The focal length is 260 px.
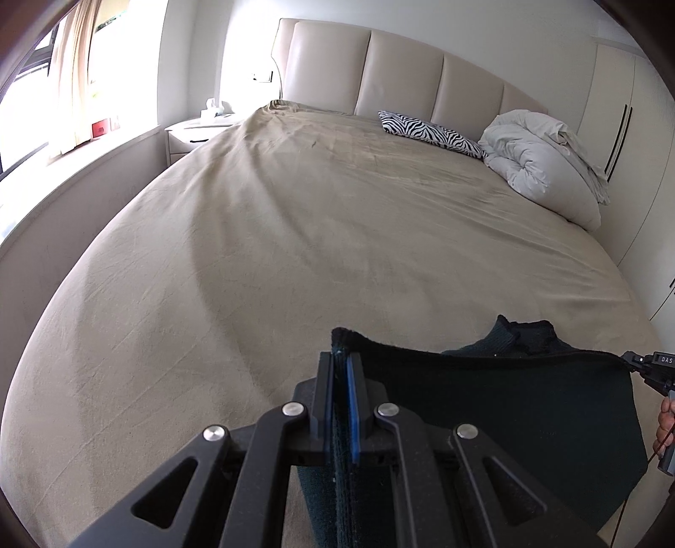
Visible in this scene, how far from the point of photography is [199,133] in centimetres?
108.4

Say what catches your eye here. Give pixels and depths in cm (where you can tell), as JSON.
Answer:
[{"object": "padded headboard", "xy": [397, 76], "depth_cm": 104.2}, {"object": "dark teal sweater", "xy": [527, 413], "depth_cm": 16.8}, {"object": "white nightstand", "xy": [198, 131], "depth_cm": 107.7}, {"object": "zebra-print pillow", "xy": [430, 134], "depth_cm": 104.6}, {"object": "rumpled white duvet", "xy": [544, 165]}, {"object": "bed", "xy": [295, 253], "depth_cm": 27.9}]

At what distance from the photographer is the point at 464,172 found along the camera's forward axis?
2.652 feet

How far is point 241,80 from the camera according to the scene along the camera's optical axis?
1189mm

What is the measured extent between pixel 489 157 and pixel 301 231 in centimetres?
128.1

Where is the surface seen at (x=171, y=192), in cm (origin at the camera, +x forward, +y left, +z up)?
(33.4, 26.9, 16.1)

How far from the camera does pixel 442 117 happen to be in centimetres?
117.9

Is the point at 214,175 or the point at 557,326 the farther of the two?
the point at 214,175

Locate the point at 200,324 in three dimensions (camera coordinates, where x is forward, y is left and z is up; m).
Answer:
(0.190, 0.113, -0.027)

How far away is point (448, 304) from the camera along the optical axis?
0.268 m

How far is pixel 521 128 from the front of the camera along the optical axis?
0.801 metres

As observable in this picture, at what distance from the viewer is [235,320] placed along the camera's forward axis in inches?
7.93

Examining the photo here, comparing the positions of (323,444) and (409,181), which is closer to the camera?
(323,444)

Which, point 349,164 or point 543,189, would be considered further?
point 543,189

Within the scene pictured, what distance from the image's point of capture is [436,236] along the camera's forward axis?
1.216ft

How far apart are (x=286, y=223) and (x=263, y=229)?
32mm

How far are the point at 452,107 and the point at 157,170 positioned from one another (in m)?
1.777

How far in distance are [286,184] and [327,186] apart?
2.75 inches
